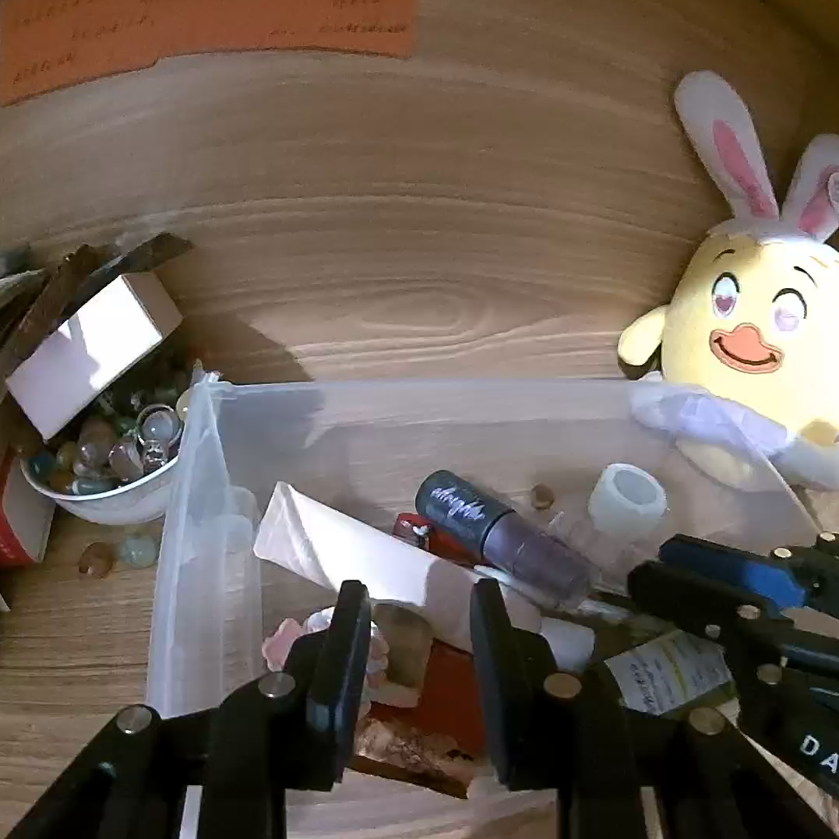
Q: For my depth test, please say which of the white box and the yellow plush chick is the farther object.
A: the yellow plush chick
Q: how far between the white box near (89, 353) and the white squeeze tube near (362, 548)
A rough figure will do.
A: 0.14 meters
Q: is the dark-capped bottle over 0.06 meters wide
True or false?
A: false
